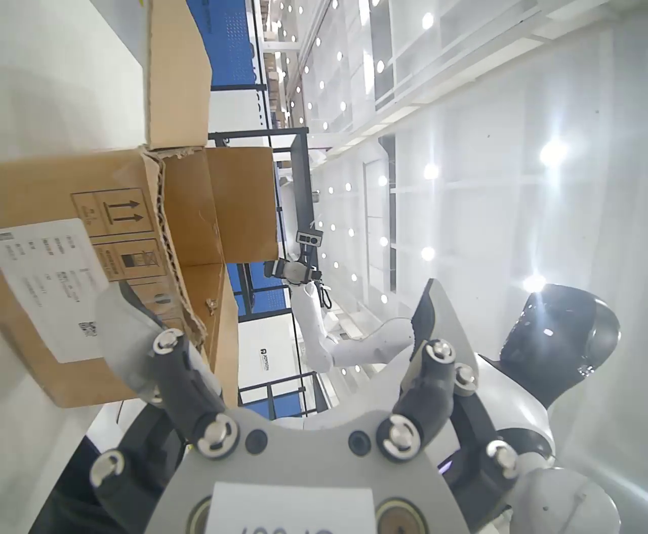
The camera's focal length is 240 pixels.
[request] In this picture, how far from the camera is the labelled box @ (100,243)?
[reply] about 17.3cm
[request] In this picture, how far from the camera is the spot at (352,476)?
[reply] about 5.2cm
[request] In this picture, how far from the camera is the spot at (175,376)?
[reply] about 7.3cm
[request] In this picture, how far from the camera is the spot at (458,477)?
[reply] about 6.5cm
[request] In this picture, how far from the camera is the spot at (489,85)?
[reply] about 347.6cm
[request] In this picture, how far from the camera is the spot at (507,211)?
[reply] about 366.6cm
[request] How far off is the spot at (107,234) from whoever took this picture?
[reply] about 17.1cm
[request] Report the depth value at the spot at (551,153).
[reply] about 307.1cm
